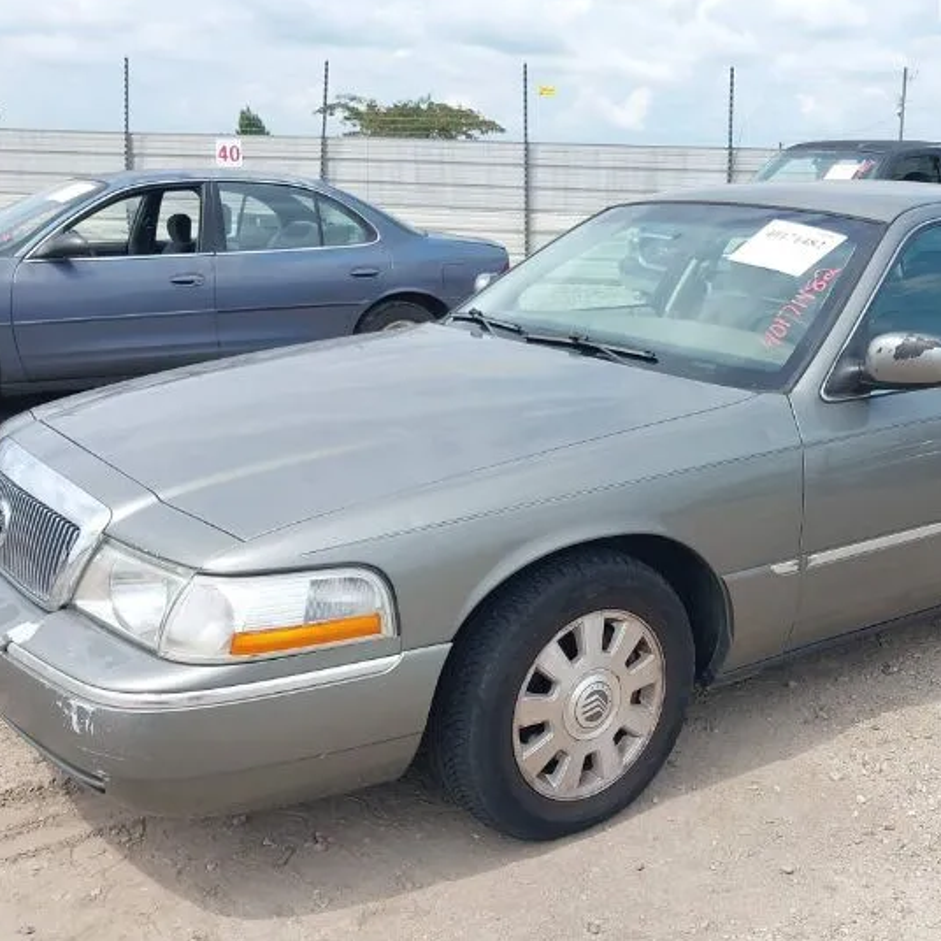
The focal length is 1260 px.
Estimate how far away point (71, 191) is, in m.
7.453
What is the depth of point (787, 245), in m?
3.920
